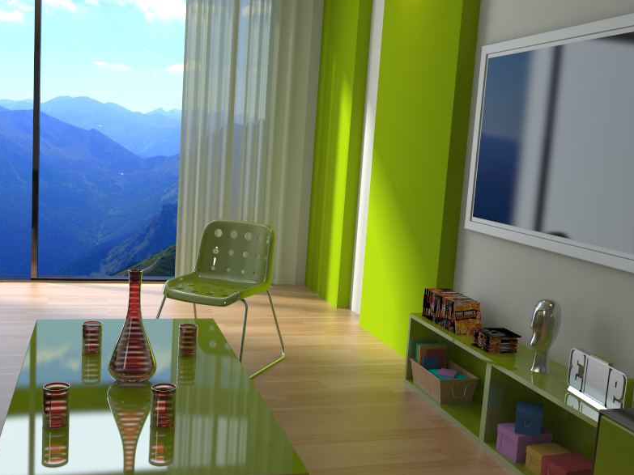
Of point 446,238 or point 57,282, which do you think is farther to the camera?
point 57,282

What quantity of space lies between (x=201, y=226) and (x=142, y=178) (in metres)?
6.27

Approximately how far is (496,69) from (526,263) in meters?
0.97

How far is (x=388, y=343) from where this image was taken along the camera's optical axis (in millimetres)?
4511

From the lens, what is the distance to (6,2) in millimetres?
10820

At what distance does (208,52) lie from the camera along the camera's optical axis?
5.69 metres

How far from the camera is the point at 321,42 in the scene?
606cm

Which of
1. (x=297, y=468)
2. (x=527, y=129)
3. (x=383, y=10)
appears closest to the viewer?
(x=297, y=468)

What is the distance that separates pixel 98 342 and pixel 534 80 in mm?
2175

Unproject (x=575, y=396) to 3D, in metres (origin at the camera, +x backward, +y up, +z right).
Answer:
(-2.60, -0.58, 0.94)

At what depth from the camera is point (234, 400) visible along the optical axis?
242 cm

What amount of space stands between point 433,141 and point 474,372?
1.28 meters

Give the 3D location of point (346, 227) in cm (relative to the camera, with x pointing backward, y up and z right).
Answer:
(-541, 7, 22)

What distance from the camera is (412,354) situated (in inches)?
150

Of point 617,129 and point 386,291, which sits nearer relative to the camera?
point 617,129

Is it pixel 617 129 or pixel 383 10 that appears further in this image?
pixel 383 10

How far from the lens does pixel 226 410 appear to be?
2325 mm

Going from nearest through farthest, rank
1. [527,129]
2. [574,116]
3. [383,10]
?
1. [574,116]
2. [527,129]
3. [383,10]

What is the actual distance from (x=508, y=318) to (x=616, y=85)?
120 centimetres

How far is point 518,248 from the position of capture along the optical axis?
334cm

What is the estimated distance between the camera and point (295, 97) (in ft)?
19.5

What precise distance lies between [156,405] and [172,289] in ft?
5.56

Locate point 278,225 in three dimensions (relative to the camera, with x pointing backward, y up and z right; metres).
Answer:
(-6.05, 0.10, -0.32)
